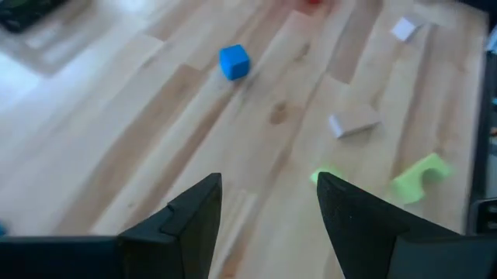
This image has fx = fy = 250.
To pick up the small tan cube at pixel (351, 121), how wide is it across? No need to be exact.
3 centimeters
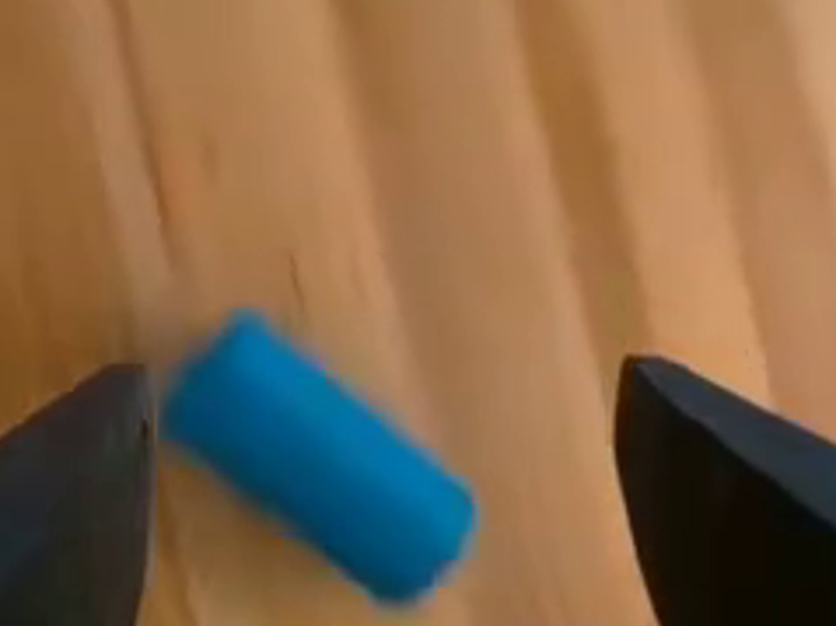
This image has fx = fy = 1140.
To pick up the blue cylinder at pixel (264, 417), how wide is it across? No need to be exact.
3 centimeters
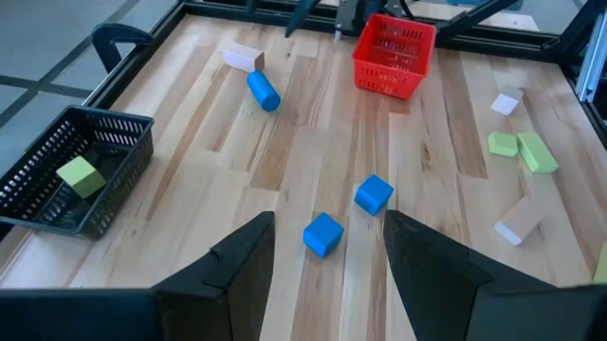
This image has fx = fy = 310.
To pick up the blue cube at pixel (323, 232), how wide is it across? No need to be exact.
4 centimeters
